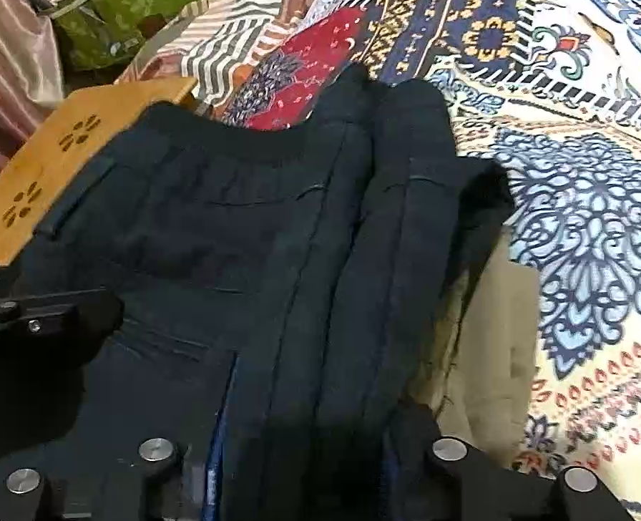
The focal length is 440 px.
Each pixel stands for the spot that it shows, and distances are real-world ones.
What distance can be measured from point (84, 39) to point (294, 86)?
4.273ft

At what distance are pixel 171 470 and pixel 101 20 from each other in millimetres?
1466

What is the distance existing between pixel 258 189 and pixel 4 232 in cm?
48.9

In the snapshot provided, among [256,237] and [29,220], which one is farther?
[29,220]

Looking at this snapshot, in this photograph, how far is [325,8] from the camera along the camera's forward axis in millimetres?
407

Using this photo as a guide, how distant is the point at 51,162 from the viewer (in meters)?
0.537

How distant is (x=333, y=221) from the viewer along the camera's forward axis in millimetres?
140

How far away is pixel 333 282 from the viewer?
0.409ft

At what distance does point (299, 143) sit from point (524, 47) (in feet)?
0.633

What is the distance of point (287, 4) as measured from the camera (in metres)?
0.666

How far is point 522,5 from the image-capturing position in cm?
27.5

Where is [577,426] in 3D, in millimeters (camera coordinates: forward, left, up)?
(124, -88, -56)

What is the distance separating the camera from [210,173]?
185 millimetres

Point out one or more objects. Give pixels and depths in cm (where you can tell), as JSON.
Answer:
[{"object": "patchwork bedspread", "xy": [629, 144]}, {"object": "pants", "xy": [235, 230], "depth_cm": 17.1}]

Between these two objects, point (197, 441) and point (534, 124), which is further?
point (534, 124)

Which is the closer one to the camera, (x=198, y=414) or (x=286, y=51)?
(x=198, y=414)

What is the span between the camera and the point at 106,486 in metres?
0.060

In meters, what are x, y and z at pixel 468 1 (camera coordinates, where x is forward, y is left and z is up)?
(0.296, -0.121, 0.205)
